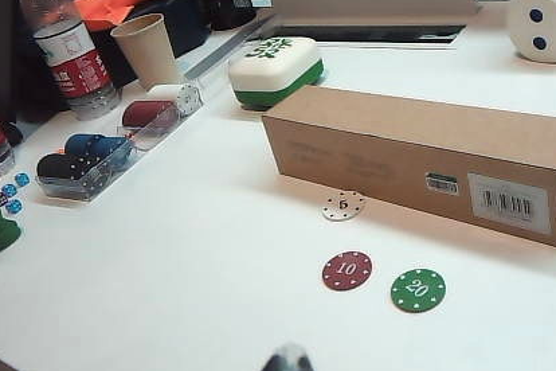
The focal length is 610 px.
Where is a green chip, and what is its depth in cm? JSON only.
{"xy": [421, 288], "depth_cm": 42.8}
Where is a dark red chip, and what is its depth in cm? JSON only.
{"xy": [348, 269], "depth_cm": 46.3}
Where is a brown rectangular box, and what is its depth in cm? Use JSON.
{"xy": [516, 174], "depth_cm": 42.2}
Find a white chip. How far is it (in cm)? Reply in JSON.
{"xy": [343, 204], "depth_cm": 53.4}
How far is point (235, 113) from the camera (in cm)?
75.1
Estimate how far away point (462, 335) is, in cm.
38.7
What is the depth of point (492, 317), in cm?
39.3
